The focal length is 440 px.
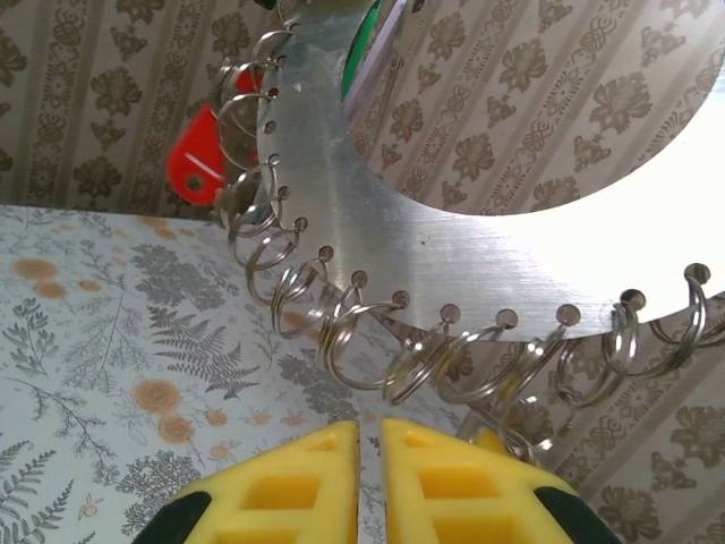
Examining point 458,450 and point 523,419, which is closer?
point 458,450

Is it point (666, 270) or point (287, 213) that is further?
point (287, 213)

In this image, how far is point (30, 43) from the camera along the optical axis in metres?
0.544

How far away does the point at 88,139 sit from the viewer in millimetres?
649

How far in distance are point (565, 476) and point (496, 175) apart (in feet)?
1.373

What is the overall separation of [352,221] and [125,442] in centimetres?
34.1

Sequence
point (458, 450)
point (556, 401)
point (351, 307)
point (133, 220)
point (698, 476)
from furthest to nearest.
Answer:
point (133, 220) > point (556, 401) > point (698, 476) > point (351, 307) > point (458, 450)

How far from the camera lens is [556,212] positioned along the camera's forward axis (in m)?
0.089

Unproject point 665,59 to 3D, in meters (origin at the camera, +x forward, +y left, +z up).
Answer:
(0.504, -0.345, 0.244)

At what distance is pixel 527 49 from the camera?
604mm

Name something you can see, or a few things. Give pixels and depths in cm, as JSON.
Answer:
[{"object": "red-tagged key", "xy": [202, 170], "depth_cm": 13.9}]

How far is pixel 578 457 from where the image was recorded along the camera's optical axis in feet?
1.856

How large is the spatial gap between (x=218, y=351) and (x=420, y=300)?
1.442ft

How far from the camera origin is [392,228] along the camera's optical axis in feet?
0.337

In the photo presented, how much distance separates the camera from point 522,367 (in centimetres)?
8.8

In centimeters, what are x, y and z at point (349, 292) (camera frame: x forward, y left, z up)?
(10.3, 0.4, -0.5)

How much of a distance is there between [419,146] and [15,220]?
564mm

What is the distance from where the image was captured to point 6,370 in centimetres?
35.8
